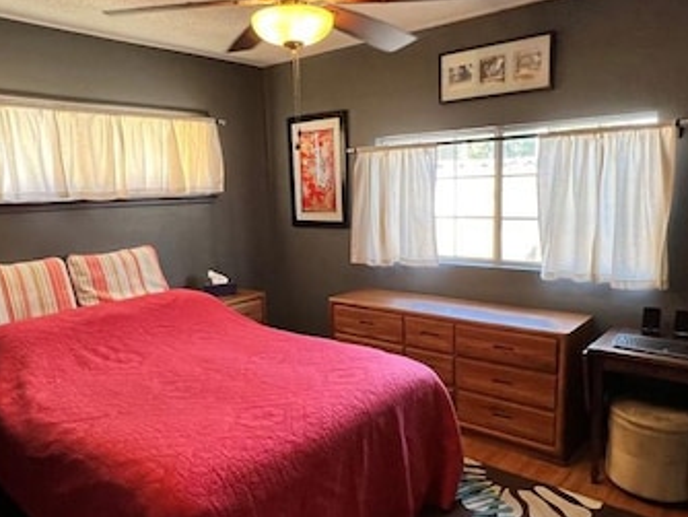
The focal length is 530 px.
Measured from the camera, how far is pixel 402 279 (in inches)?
152

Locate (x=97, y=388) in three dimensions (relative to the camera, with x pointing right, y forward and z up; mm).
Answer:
(-1044, 2230, -554)

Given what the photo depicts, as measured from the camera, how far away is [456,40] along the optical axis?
336 centimetres

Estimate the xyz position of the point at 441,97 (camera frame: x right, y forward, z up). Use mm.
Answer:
(630, 3464, 1028)

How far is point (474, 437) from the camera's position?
3102 mm

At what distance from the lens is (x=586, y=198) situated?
2.92m

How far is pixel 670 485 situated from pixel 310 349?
1754mm

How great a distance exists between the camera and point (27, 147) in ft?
9.97

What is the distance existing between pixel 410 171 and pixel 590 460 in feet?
6.70

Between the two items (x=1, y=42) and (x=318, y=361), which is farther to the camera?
(x=1, y=42)

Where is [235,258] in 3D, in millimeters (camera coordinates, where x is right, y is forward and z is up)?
(-874, 4288, -8)

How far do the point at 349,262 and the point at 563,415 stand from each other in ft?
6.36

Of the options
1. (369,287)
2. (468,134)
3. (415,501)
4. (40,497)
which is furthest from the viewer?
(369,287)

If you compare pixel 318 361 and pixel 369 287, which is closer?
pixel 318 361

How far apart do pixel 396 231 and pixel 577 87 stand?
4.64ft

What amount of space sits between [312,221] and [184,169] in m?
1.06

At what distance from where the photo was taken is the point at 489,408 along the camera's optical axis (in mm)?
3009

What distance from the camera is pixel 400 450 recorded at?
214 centimetres

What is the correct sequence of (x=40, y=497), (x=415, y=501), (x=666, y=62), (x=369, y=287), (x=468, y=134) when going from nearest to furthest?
(x=40, y=497), (x=415, y=501), (x=666, y=62), (x=468, y=134), (x=369, y=287)

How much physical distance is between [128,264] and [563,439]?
2762mm

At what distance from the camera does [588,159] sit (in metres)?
2.90

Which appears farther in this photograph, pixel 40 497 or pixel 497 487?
pixel 497 487

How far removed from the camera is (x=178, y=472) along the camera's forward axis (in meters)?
1.57
